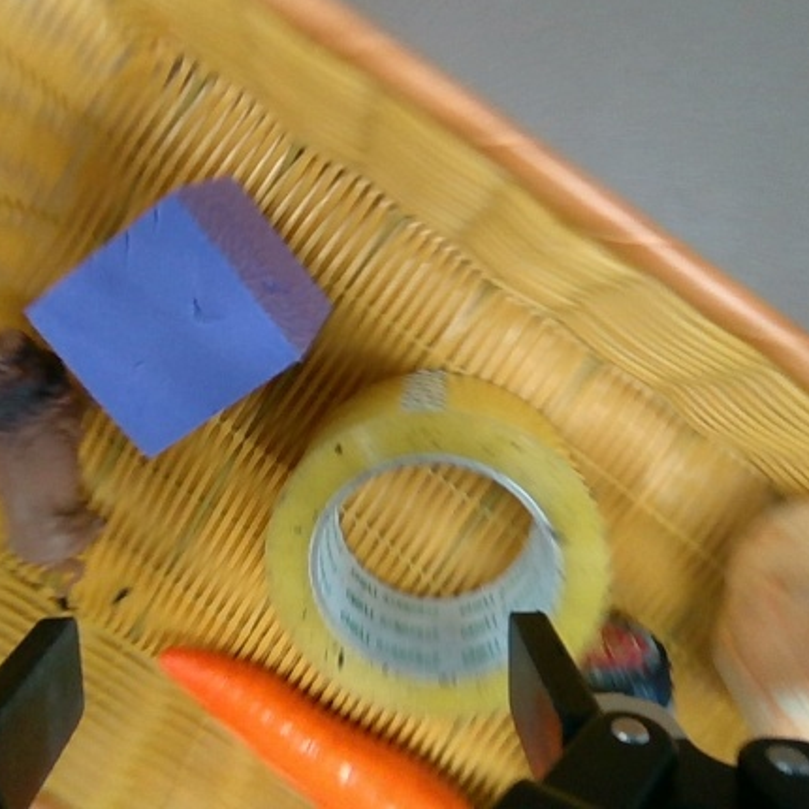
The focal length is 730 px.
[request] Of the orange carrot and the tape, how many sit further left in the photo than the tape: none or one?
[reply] one
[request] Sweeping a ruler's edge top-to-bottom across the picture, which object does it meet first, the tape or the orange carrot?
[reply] the tape
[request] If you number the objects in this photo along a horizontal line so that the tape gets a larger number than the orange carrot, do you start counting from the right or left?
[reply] left
